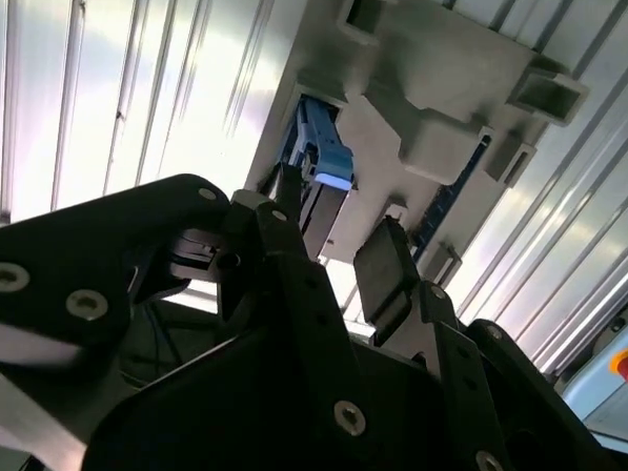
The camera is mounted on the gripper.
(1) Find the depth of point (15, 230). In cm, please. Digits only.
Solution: 7.0
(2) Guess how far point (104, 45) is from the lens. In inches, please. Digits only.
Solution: 11.7
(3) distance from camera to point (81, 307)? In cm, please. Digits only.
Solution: 6.3
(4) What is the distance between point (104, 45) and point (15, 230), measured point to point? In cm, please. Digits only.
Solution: 28.4
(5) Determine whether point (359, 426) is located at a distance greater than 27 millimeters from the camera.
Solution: yes
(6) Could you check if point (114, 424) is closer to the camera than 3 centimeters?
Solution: no
